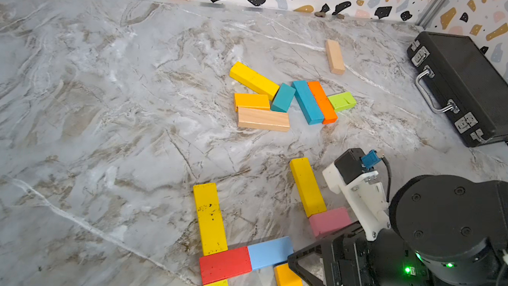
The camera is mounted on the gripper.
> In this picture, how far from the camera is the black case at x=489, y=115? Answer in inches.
I'd say 21.7 in.
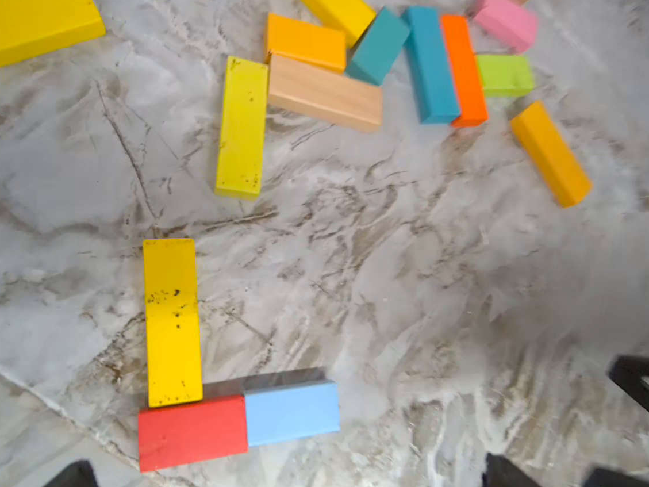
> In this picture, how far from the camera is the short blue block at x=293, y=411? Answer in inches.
I'd say 9.3 in.
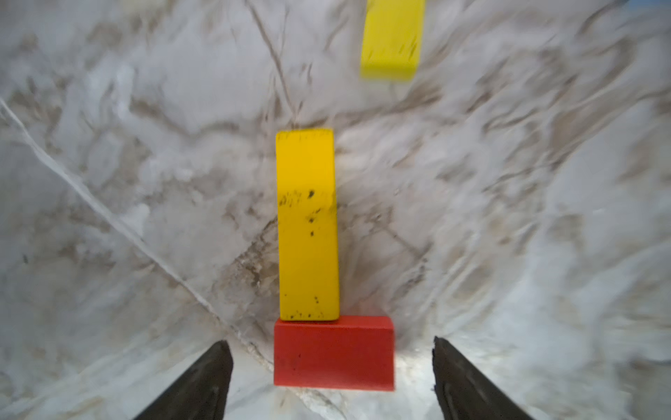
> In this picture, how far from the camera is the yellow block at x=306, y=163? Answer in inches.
I'd say 4.8 in.
